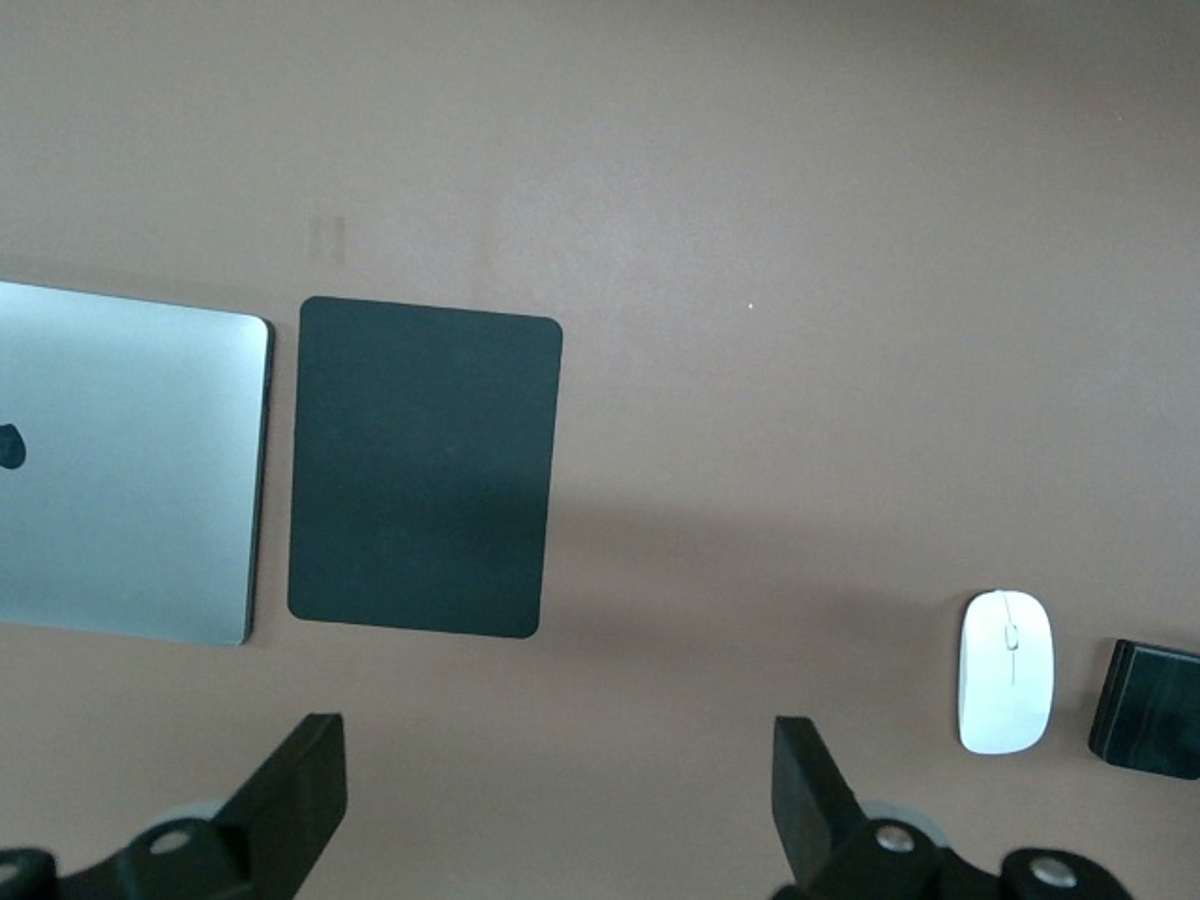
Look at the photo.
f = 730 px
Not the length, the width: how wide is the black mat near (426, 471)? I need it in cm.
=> 16.0
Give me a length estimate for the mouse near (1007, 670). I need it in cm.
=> 11.0
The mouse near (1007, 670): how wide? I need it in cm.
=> 6.3
